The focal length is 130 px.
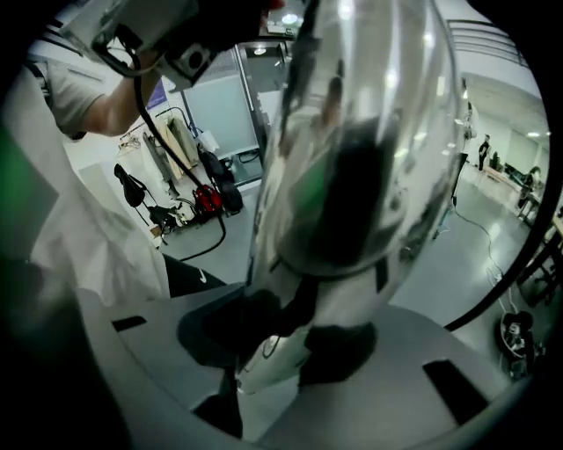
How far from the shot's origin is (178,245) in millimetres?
1511

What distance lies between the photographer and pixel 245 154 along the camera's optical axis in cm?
219.2

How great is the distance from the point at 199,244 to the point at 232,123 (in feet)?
6.294

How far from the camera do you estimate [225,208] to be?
1777 millimetres

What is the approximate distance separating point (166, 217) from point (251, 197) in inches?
50.89

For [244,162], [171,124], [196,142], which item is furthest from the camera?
[244,162]

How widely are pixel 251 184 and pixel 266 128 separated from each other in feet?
3.410

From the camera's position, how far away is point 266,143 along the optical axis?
2.146m

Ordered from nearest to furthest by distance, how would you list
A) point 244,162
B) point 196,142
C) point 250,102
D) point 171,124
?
point 171,124 → point 196,142 → point 250,102 → point 244,162

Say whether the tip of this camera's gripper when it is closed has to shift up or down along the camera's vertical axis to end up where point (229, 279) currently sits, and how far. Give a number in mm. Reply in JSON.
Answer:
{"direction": "down", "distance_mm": 459}

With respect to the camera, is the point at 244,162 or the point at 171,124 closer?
the point at 171,124

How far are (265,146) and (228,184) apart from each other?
101.5cm

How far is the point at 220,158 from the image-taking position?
204.8 centimetres

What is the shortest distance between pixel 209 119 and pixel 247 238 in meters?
1.939

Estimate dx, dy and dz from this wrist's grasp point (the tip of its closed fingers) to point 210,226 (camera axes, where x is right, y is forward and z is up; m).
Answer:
(-0.906, 1.590, -0.036)

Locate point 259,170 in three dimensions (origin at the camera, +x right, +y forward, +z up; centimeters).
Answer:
(-35.7, 242.6, 94.7)

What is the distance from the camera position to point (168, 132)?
104.3 centimetres

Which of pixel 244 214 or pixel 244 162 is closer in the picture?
pixel 244 214

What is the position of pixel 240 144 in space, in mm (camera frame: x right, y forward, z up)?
(-636, 2054, 1287)

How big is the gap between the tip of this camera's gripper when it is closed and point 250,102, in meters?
2.483

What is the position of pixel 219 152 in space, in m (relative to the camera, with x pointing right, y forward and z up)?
(-0.978, 1.990, 1.131)

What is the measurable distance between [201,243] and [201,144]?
1.223 metres

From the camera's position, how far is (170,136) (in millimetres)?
1065

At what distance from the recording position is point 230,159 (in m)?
2.146

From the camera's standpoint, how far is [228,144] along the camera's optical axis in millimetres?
1979
